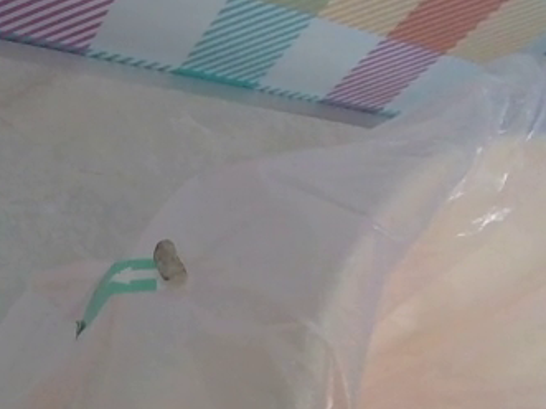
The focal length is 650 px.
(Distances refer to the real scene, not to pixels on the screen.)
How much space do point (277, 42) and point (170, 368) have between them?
539 mm

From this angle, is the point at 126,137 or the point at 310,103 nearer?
the point at 126,137

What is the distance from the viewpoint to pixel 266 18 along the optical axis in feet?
1.846

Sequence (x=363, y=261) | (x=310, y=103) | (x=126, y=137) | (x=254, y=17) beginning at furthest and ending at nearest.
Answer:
1. (x=310, y=103)
2. (x=254, y=17)
3. (x=126, y=137)
4. (x=363, y=261)

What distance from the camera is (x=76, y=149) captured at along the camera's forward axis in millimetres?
453

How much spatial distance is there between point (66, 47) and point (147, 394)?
1.588ft

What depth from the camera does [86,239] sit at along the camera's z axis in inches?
16.57

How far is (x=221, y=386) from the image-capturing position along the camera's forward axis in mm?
77

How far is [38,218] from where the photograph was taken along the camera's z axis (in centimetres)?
40.7

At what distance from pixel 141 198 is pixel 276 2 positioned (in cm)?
20.3

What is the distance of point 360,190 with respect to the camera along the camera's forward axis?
0.100m

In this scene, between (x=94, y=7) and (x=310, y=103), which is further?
(x=310, y=103)

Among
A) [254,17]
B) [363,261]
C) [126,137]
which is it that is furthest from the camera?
[254,17]

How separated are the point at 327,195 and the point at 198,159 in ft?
1.408

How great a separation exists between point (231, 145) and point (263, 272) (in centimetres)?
47.0

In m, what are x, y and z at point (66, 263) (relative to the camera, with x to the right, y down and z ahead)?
(-0.133, 0.037, 0.403)

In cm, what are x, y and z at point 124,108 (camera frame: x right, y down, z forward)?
(-11.6, -7.5, 50.2)

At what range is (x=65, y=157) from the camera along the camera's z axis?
0.444m

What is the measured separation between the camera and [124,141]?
0.485 metres

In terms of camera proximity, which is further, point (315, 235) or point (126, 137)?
point (126, 137)

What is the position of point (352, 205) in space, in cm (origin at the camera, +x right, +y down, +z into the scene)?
(1.1, 0.0, 9.7)

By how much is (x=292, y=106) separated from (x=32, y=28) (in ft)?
0.879

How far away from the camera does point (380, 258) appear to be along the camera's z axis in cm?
8.9
